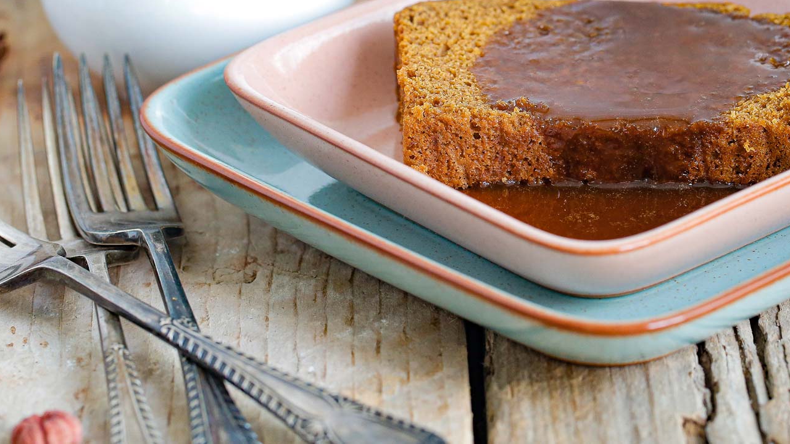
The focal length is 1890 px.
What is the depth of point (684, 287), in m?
0.39
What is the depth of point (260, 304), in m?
0.41
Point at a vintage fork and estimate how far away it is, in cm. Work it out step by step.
Location: (94, 266)
Opposite edges: (18, 81), (146, 441)
Size in the image = sqrt((146 - 18)^2 + (441 - 81)^2) = 382 px
Actual size: about 8.3 cm
Distance from the camera = focal length * actual size / size in the image = 1890 * 8.3 / 382 = 41.1 cm
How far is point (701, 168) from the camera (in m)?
0.41
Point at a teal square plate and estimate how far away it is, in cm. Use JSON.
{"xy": [631, 316], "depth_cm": 37.4}
